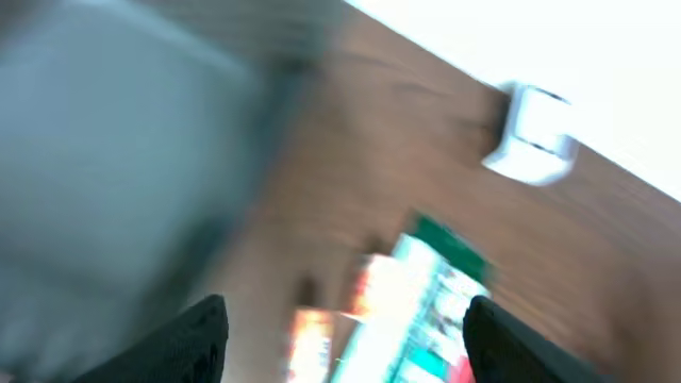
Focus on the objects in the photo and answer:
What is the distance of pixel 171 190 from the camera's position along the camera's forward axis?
0.351 metres

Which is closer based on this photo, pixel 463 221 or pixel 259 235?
pixel 259 235

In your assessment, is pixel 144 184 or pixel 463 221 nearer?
pixel 144 184

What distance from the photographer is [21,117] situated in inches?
12.42

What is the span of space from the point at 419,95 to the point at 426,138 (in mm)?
71

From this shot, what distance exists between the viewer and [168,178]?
353 mm

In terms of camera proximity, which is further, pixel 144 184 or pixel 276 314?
pixel 276 314

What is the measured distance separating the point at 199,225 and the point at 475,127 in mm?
428

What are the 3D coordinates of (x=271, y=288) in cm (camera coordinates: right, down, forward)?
(-8.0, 10.9, 38.8)

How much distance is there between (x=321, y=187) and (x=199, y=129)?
156mm

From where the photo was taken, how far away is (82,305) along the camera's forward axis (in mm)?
301

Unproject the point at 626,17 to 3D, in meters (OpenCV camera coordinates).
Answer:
(0.347, -0.214, 0.420)

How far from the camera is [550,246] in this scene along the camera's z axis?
1.793 feet

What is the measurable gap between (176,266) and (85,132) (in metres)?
0.157

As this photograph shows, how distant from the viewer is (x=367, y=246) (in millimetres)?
439

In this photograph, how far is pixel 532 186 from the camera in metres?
0.562

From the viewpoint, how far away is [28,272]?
0.292m
